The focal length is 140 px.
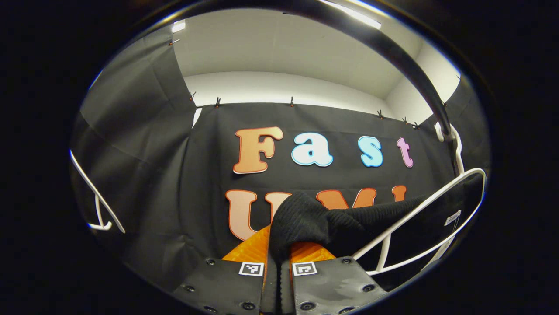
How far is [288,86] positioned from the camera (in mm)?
1396

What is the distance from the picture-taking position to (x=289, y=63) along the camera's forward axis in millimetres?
1383

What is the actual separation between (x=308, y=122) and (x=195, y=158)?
2.391ft

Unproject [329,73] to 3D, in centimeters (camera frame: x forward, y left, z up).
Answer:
(147.8, -69.1, 133.0)

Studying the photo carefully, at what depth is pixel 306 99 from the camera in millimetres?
1325

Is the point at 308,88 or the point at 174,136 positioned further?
the point at 308,88

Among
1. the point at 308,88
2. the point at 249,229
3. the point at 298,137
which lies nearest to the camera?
the point at 249,229

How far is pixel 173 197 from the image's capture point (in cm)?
55.3

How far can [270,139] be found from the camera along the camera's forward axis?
767mm

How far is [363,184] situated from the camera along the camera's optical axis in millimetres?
645

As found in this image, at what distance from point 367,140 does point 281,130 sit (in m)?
0.561

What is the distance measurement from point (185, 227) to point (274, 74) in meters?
1.954

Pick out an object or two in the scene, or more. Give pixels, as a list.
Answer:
- black knit garment [305,218]
- hanger [436,205]
- rail [410,70]

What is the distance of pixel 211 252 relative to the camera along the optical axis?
53.5 centimetres

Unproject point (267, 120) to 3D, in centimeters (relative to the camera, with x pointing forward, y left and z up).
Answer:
(83.8, 6.8, 27.3)

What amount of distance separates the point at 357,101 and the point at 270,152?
1.448m

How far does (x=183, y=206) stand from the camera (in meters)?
0.579

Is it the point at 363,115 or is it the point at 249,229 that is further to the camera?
the point at 363,115
